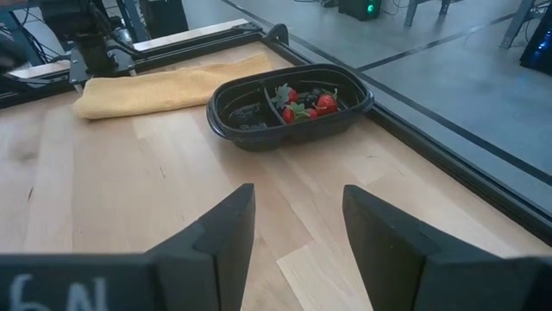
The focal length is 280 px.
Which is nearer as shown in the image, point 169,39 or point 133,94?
point 133,94

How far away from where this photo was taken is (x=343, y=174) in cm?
35.4

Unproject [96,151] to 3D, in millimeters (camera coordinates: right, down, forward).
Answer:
(-272, -4, 420)

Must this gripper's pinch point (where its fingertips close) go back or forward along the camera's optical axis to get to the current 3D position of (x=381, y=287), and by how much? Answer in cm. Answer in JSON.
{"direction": "back", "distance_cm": 2.9}

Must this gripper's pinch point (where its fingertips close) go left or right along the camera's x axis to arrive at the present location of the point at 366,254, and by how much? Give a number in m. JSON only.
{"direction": "right", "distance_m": 0.019}

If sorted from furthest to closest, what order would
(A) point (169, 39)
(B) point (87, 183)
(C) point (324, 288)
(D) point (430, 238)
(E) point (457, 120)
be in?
1. (E) point (457, 120)
2. (A) point (169, 39)
3. (B) point (87, 183)
4. (C) point (324, 288)
5. (D) point (430, 238)

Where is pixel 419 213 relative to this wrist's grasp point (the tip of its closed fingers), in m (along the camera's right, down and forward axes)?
(0.146, 0.046, 0.192)

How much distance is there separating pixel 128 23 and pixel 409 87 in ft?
6.743

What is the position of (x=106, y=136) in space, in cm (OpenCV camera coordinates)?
(-27.2, -2.8, 44.6)

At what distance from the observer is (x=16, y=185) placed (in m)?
0.378

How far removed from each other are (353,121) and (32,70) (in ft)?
2.335

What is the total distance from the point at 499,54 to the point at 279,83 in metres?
2.773

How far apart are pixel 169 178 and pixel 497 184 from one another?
39.5 cm

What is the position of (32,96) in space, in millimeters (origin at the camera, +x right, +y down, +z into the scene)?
(-477, -113, 542)

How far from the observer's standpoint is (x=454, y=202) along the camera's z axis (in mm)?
308

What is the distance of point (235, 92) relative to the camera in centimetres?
44.0

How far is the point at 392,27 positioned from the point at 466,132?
1.776 metres

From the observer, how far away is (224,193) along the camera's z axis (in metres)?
0.344

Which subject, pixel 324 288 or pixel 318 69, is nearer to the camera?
pixel 324 288

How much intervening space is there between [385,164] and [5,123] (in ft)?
2.110

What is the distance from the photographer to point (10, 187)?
1.228 ft

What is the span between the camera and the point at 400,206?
31.0 centimetres

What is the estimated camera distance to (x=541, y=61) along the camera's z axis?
2095 millimetres

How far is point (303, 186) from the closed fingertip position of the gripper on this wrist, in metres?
0.238

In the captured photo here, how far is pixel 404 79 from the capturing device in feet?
7.035

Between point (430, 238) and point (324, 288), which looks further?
point (324, 288)

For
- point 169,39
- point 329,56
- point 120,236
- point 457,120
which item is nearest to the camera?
point 120,236
